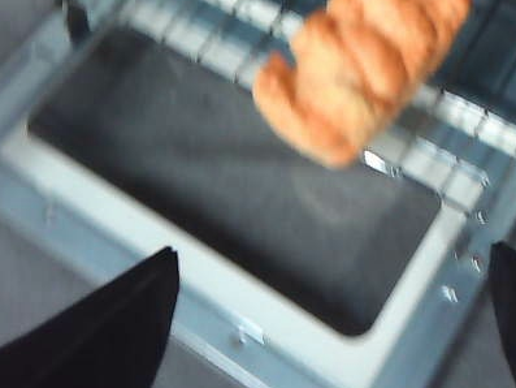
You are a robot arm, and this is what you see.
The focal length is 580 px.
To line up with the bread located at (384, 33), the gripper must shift right.
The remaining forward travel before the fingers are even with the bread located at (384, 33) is 14.1 cm.
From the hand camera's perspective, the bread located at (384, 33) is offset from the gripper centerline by 1.8 cm up.
